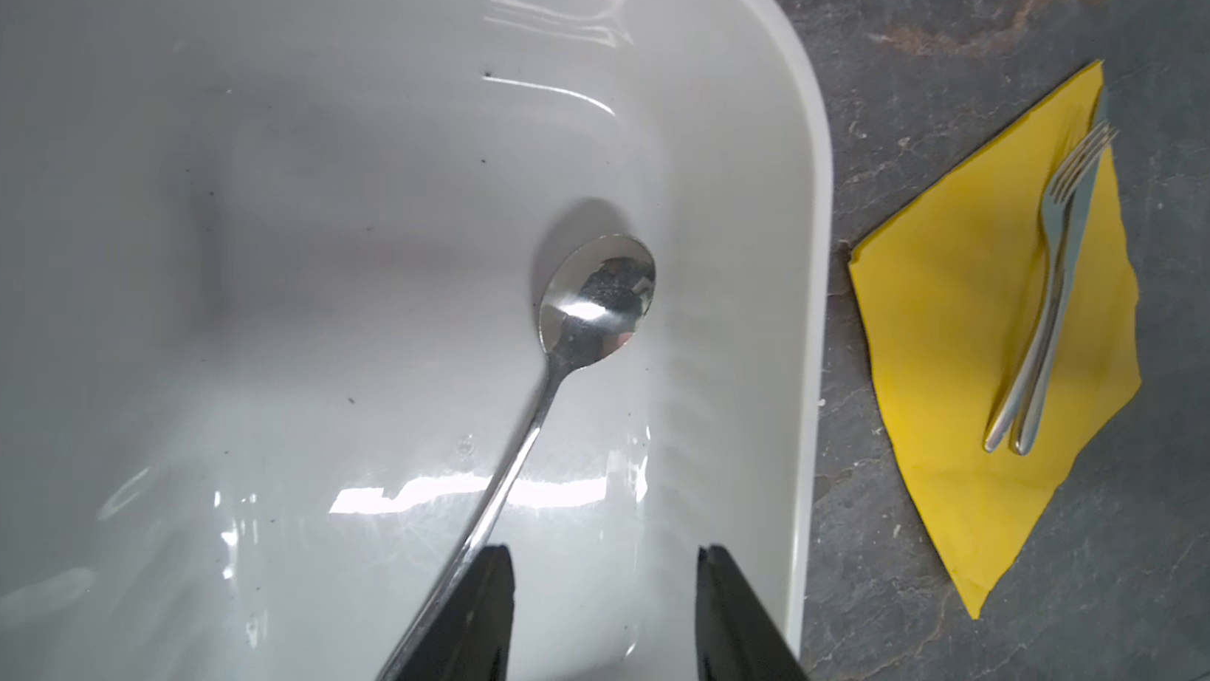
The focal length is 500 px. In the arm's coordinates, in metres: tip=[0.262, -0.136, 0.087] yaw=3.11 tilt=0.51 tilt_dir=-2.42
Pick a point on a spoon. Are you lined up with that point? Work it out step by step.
Spoon: at (535, 418)
Spot straight below the gripper: (509, 430)
Offset right in the image ~ 0.008 m
Offset up in the image ~ 0.003 m
Image right, in the arm's axes = (cos(yaw), sin(yaw)) = (cos(3.11), sin(3.11)) = (-1.000, 0.032)
Image up, in the arm's axes = (-sin(yaw), cos(yaw)) = (-0.032, -1.000)
Move = offset right * image right + offset up * image up = 0.008 * (-1.000, 0.032) + 0.003 * (-0.032, -1.000) = (-0.008, -0.003) m
Target = tip + move = (0.262, -0.136) + (-0.008, -0.003) = (0.254, -0.139) m
Distance to move = sqrt((-0.008)**2 + (-0.003)**2) = 0.009 m
Lined up (within 0.02 m)? 0.009 < 0.02, so yes
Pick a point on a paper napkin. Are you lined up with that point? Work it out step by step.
Paper napkin: at (958, 326)
Spot straight below the gripper: (509, 430)
Offset right in the image ~ 0.223 m
Offset up in the image ~ 0.016 m
Image right, in the arm's axes = (cos(yaw), sin(yaw)) = (cos(3.11), sin(3.11)) = (-1.000, 0.032)
Image up, in the arm's axes = (-sin(yaw), cos(yaw)) = (-0.032, -1.000)
Move = offset right * image right + offset up * image up = 0.223 * (-1.000, 0.032) + 0.016 * (-0.032, -1.000) = (-0.224, -0.009) m
Target = tip + move = (0.262, -0.136) + (-0.224, -0.009) = (0.038, -0.145) m
Distance to move = sqrt((-0.224)**2 + (-0.009)**2) = 0.224 m
Lined up (within 0.02 m)? 0.224 >= 0.02, so no
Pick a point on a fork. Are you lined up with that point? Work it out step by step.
Fork: at (1061, 187)
Spot straight below the gripper: (509, 430)
Offset right in the image ~ 0.295 m
Offset up in the image ~ 0.080 m
Image right, in the arm's axes = (cos(yaw), sin(yaw)) = (cos(3.11), sin(3.11)) = (-1.000, 0.032)
Image up, in the arm's axes = (-sin(yaw), cos(yaw)) = (-0.032, -1.000)
Move = offset right * image right + offset up * image up = 0.295 * (-1.000, 0.032) + 0.080 * (-0.032, -1.000) = (-0.298, -0.071) m
Target = tip + move = (0.262, -0.136) + (-0.298, -0.071) = (-0.036, -0.207) m
Distance to move = sqrt((-0.298)**2 + (-0.071)**2) = 0.306 m
Lined up (within 0.02 m)? 0.306 >= 0.02, so no
